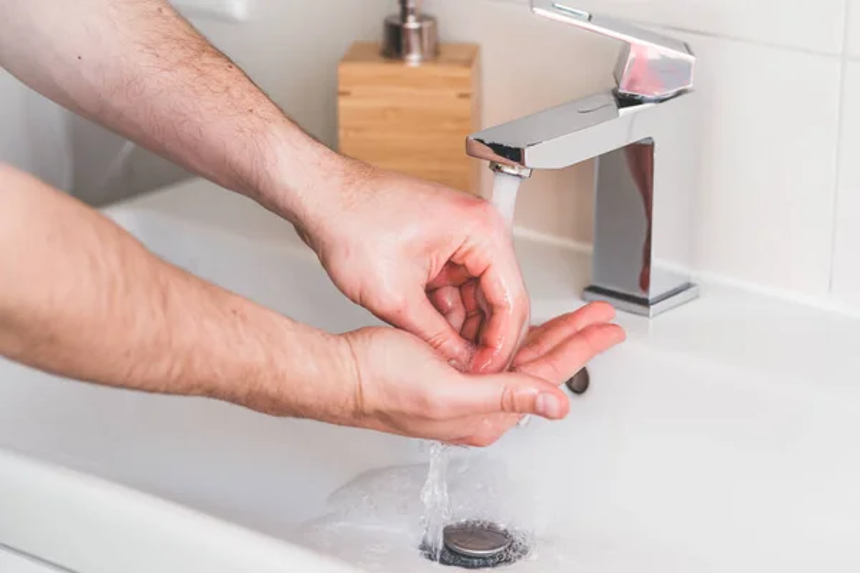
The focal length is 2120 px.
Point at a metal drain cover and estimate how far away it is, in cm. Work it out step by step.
Location: (479, 546)
Edge pixels: (420, 547), (528, 545)
Size in the image = √((528 - 420)² + (547 - 545)²) = 108 px
Real size ≈ 6.4 cm
Depth = focal length × real size / size in the image = 2120 × 6.4 / 108 = 125.6 cm
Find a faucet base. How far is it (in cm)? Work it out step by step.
Location: (641, 301)
Edge pixels: (582, 297), (695, 298)
Size in the image = √((695 - 582)² + (298 - 297)²) = 113 px
Real size ≈ 7.0 cm
Depth = focal length × real size / size in the image = 2120 × 7.0 / 113 = 131.3 cm
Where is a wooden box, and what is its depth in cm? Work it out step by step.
Location: (412, 112)
Edge pixels: (338, 78), (479, 162)
Size in the image = √((479 - 338)² + (162 - 78)²) = 164 px
Real size ≈ 10.7 cm
Depth = focal length × real size / size in the image = 2120 × 10.7 / 164 = 138.3 cm
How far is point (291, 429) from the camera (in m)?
1.379
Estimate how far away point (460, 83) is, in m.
1.363
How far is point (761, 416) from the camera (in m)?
1.219
